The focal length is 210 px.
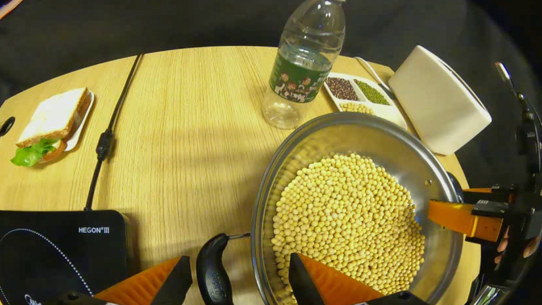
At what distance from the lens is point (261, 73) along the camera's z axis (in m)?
0.328

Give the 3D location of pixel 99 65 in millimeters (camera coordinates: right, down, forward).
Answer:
(-337, -220, 290)

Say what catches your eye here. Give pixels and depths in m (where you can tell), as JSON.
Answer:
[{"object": "black induction cooktop", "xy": [51, 250]}, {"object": "plate", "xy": [80, 132], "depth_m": 0.199}, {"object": "steel pot", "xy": [341, 135]}, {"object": "black cord", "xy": [104, 146]}, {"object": "water bottle", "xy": [304, 56]}]

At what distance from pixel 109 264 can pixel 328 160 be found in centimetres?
25.0

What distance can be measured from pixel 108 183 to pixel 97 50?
1.185 ft

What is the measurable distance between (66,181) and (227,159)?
216 mm

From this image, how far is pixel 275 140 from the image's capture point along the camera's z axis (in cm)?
26.5

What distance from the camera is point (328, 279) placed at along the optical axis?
103mm

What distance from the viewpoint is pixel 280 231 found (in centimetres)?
18.1

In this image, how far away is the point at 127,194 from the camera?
0.186 meters

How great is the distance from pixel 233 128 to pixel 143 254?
19.7 centimetres

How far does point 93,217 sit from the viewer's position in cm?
13.0

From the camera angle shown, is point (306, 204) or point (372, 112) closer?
point (306, 204)

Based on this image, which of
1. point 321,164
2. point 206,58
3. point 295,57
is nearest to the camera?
point 295,57

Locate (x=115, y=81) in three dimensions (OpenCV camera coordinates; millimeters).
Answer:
(-258, -150, 270)

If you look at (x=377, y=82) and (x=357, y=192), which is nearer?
(x=357, y=192)

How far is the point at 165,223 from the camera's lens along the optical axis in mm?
181

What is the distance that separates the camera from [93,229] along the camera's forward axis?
4.88 inches
